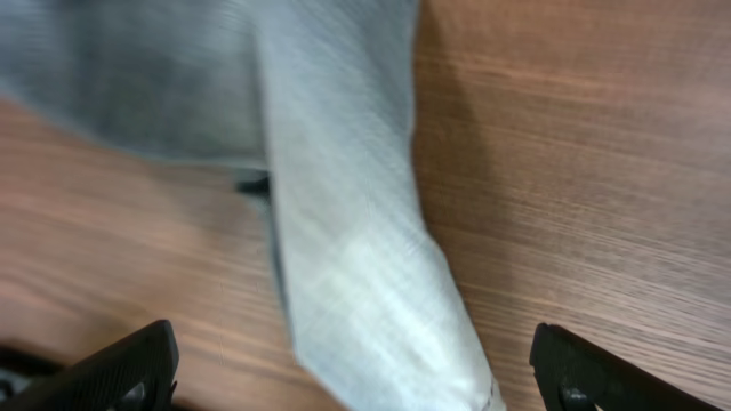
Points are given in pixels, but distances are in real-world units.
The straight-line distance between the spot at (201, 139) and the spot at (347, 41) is 0.12 metres.
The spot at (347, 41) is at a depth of 0.17 metres.
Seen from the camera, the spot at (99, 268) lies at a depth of 0.32 metres.
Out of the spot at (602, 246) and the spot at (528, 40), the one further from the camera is the spot at (602, 246).
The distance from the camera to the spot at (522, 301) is 0.23 metres.
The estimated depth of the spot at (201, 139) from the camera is 0.23 metres.
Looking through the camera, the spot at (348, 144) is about 0.18 metres away.
